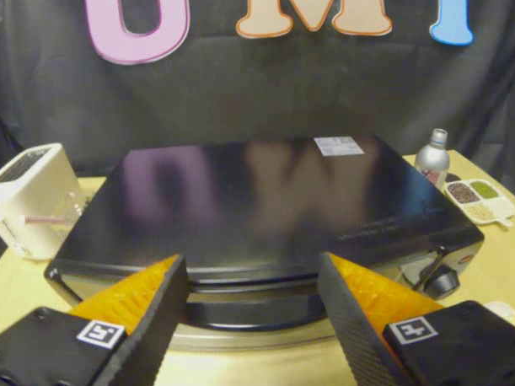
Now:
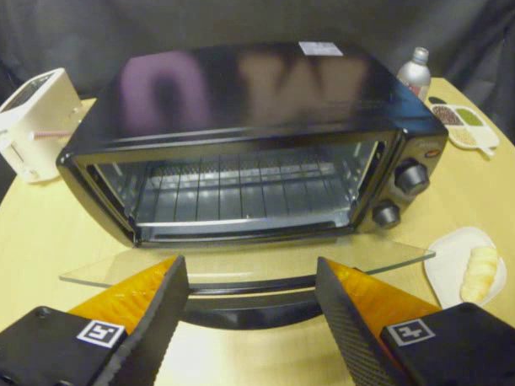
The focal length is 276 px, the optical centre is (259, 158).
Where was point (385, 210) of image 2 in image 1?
hidden
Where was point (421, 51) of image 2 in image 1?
[439, 133]
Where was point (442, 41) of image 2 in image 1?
[452, 111]
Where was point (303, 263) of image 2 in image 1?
[320, 368]
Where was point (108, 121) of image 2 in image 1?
[101, 235]
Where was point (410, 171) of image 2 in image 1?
[441, 279]
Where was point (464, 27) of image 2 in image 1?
[471, 90]
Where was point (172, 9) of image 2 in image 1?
[176, 86]
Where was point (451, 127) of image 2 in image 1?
[468, 205]
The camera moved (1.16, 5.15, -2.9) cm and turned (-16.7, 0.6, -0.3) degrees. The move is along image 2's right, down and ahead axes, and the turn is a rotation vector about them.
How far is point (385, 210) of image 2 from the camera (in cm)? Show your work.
Same point in image 1: hidden, so can't triangulate
Depth ≈ 28.0 cm
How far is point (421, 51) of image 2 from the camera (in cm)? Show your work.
Same point in image 1: (439, 133)
Lens distortion: too large to triangulate
Depth ≈ 38.8 cm
